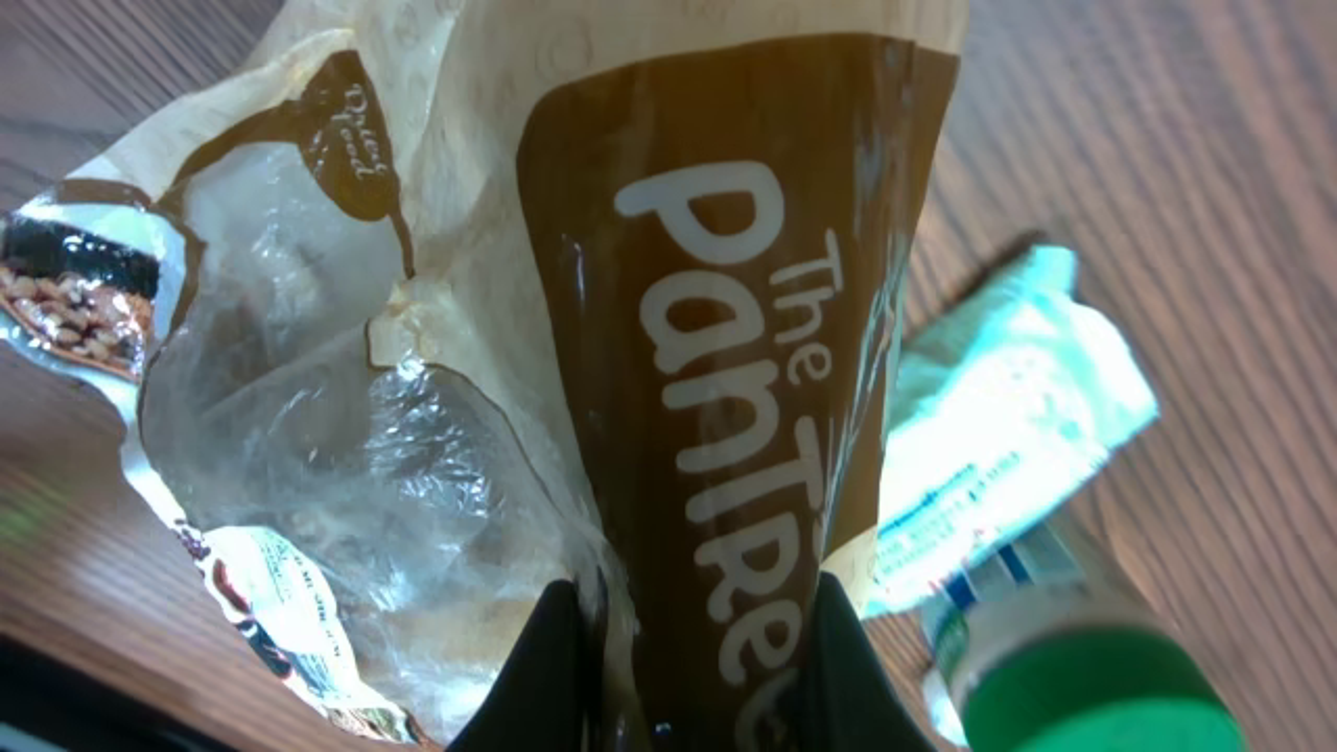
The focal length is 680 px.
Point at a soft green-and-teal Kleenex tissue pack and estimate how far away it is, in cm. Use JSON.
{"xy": [1024, 397], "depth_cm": 18.9}
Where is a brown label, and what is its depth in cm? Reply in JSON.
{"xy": [721, 197], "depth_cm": 5.9}
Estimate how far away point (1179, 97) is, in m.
0.17
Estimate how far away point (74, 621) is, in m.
0.26
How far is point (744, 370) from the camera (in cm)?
6.2
